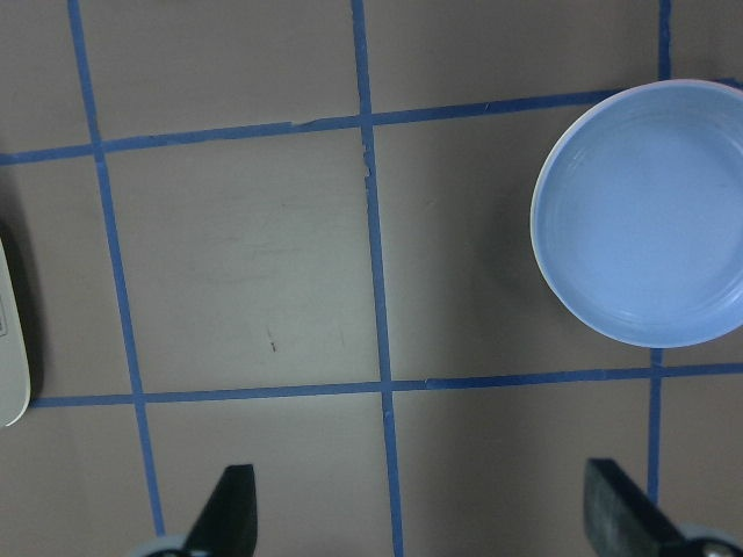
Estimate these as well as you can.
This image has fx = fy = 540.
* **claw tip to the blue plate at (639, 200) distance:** 37 centimeters
